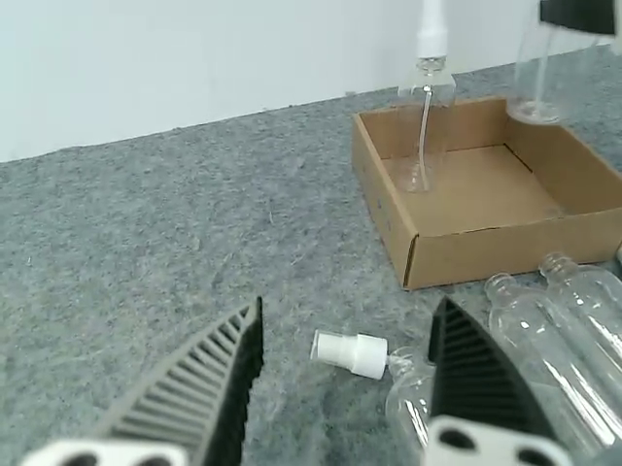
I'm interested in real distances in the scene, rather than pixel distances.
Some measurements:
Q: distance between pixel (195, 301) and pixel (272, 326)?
0.060 meters.

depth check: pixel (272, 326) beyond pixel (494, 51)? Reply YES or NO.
NO.

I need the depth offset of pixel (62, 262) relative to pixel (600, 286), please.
0.045 meters.

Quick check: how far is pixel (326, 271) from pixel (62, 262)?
0.204 meters.

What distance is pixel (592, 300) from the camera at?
0.289 meters.

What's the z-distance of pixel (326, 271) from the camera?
0.319 meters.

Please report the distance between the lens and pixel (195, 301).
0.306 meters.

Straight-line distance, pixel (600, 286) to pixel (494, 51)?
0.355 meters.

